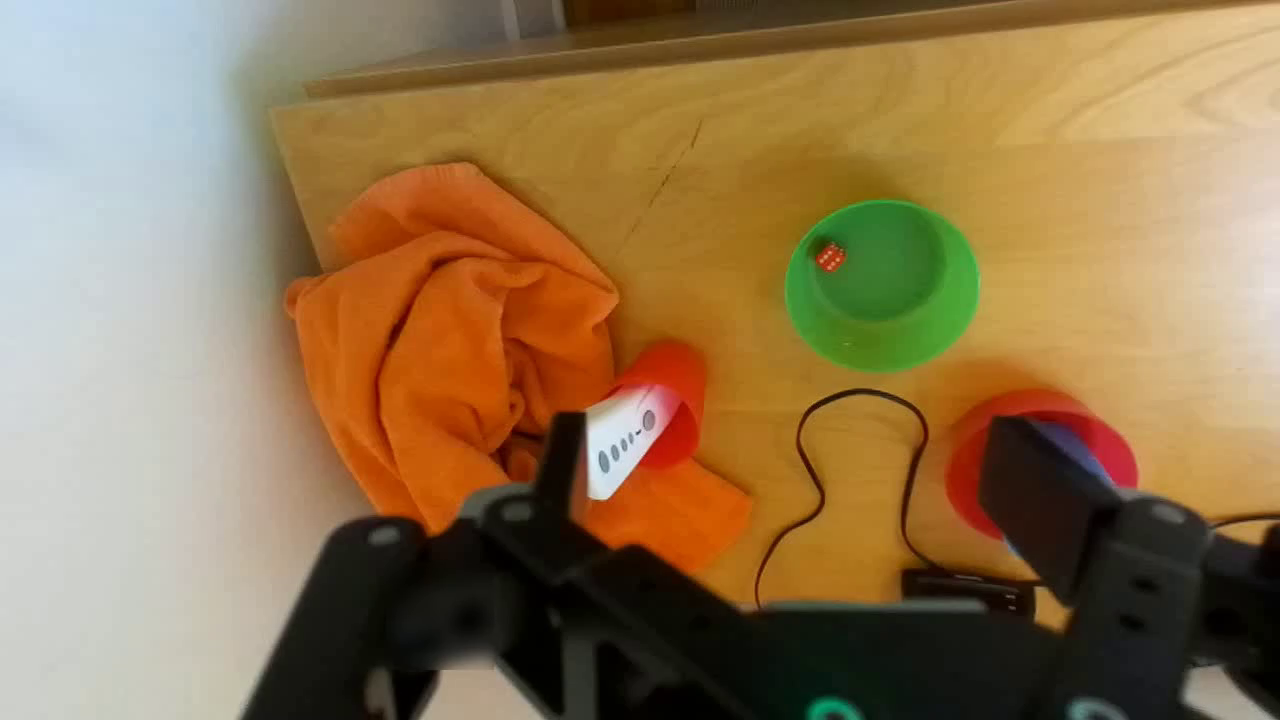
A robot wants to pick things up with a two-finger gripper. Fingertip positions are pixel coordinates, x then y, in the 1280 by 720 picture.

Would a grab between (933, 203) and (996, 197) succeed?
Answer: No

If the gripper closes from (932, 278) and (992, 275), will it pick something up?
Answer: Yes

